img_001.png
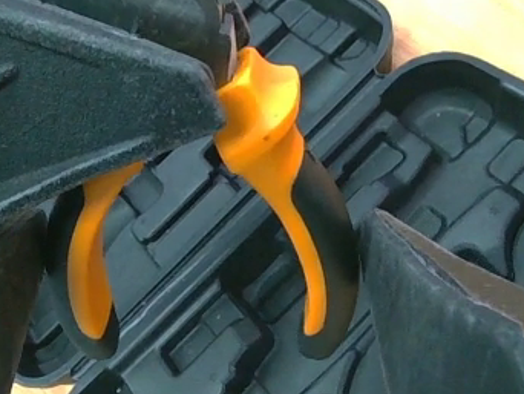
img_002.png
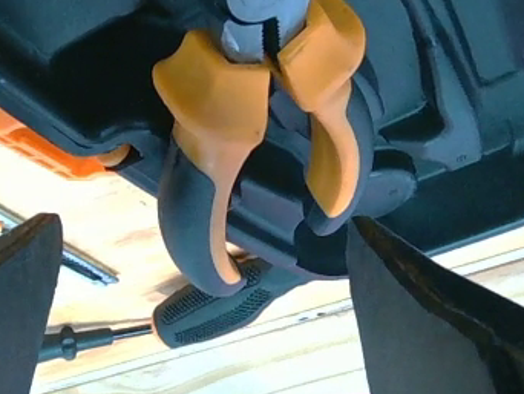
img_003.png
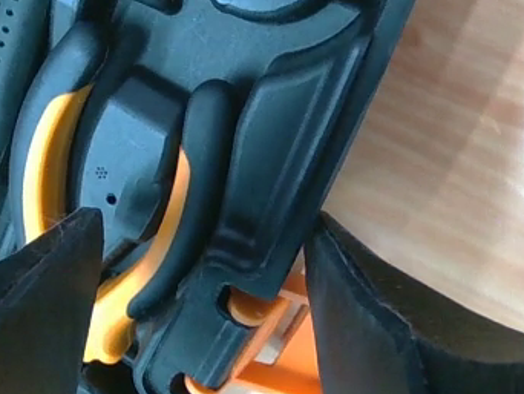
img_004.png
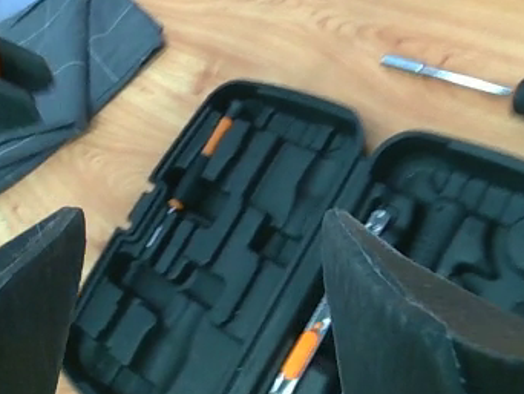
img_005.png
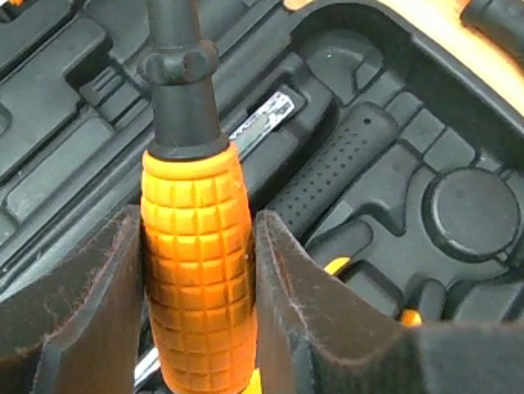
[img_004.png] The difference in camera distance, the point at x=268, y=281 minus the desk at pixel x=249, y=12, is -151 mm.
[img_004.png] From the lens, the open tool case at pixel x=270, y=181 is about 423 mm away.
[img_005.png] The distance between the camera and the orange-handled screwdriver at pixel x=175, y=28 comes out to 113 mm.
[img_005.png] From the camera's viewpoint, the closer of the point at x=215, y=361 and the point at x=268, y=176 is the point at x=215, y=361.
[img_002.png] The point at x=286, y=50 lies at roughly 109 mm from the camera.
